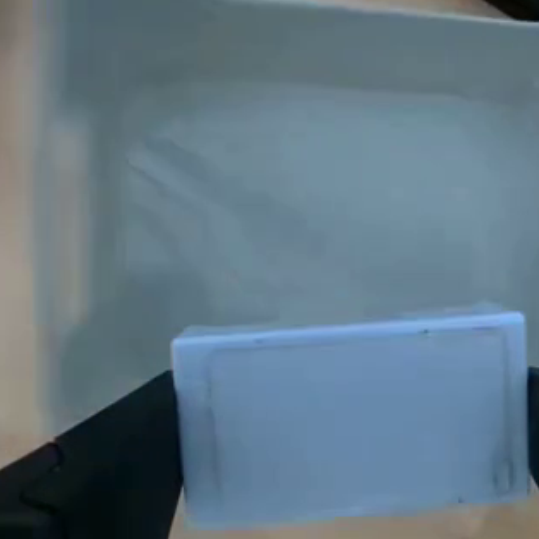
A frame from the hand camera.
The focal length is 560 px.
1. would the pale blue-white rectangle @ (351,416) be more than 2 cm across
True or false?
True
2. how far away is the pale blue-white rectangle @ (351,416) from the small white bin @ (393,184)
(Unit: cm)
~14.9 cm
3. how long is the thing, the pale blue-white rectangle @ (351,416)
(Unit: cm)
~6.0 cm
